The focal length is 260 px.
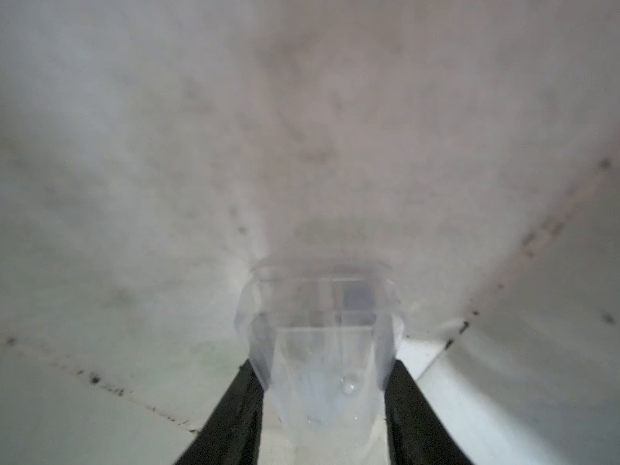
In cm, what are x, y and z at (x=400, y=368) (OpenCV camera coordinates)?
(3.0, 4.2, 8.6)

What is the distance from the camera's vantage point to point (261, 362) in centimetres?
9.3

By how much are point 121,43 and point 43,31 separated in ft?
0.037

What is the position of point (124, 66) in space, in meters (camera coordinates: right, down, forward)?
(-0.030, -0.025, 0.044)

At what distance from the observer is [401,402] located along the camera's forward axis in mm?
74

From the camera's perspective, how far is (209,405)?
148mm

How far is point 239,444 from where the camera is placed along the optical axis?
0.071 meters

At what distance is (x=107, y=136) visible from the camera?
0.169 ft

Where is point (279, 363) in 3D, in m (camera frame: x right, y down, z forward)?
(-0.011, 0.043, 0.094)

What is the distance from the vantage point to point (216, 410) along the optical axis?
0.233ft

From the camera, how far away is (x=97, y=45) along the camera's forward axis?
4.2 centimetres

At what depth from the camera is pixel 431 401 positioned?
0.127m

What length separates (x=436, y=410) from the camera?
125 mm
